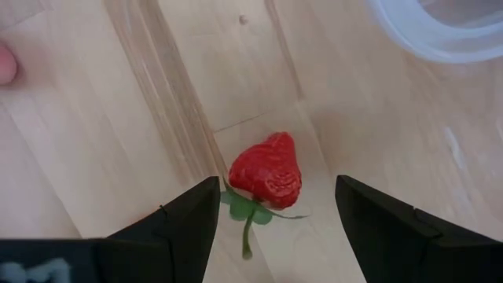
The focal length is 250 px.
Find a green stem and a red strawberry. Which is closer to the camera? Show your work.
Green stem: at (247, 251), depth ≈ 13.9 cm
Red strawberry: at (264, 174), depth ≈ 9.6 cm
Comparison: 9.6 < 13.9
Closer: red strawberry
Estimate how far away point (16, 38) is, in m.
0.117
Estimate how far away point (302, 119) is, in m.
0.121
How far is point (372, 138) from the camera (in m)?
0.122
